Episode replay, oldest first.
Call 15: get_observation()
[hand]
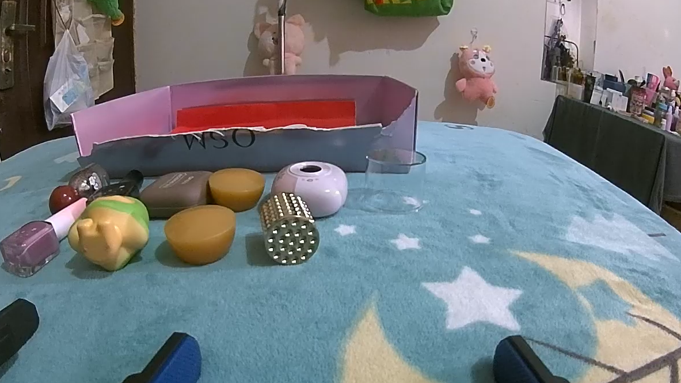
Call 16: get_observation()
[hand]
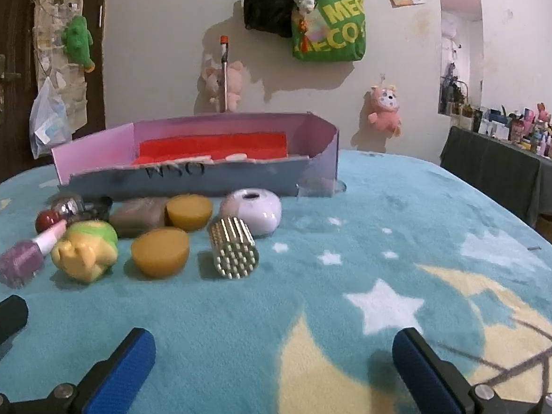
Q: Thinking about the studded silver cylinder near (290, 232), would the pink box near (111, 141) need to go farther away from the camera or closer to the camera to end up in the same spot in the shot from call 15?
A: Closer
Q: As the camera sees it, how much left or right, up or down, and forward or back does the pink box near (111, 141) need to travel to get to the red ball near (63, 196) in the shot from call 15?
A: 0.4 inches left / 2.0 inches down / 1.7 inches back
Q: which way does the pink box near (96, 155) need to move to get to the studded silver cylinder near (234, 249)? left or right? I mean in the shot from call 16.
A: Right
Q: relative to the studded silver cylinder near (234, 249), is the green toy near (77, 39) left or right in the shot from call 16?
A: Left
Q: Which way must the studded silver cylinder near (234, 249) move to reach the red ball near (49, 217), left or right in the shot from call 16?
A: Left
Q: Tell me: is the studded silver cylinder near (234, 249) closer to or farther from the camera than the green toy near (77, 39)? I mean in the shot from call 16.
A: Closer
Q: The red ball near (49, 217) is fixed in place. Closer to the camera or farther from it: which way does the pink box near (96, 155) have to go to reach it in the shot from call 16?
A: Closer
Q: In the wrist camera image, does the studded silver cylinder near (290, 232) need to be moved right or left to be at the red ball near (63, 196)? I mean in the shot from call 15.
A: Left
